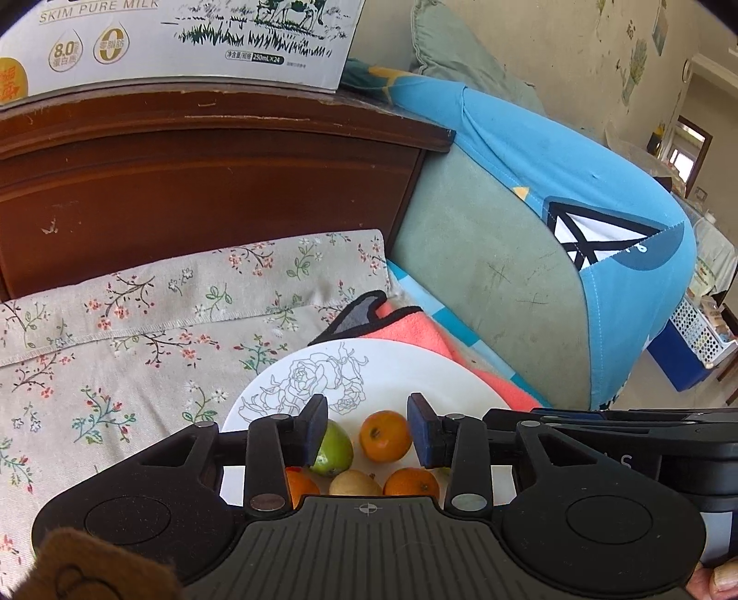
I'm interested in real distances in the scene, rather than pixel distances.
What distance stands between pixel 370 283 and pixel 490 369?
0.155 metres

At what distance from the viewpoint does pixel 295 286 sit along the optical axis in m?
0.307

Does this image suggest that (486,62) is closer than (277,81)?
No

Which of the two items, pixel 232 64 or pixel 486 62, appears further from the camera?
pixel 486 62

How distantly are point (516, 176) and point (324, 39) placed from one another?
23.1cm

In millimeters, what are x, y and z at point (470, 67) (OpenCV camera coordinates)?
(198, -499, 528)

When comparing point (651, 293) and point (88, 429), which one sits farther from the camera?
point (651, 293)

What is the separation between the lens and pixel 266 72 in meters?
0.241

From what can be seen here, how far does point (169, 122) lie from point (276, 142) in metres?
0.096

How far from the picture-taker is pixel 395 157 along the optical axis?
13.37 inches

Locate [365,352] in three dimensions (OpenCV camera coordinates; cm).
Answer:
(-0.4, 2.5, 25.2)

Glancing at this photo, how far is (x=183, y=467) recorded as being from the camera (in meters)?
0.068

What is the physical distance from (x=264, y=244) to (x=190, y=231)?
68 millimetres

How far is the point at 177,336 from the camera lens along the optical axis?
0.239 meters

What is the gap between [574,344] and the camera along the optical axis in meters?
0.285

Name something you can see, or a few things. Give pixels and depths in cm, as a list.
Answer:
- floral-print beige cloth (139, 333): 22.6 cm
- dull yellowish fruit (354, 483): 16.2 cm
- green pear-shaped fruit (333, 451): 17.5 cm
- dark varnished wooden cabinet (208, 176): 23.6 cm
- glossy white ceramic plate (393, 370): 25.1 cm

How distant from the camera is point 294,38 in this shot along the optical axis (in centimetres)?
23.0

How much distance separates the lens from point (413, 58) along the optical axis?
0.519 m
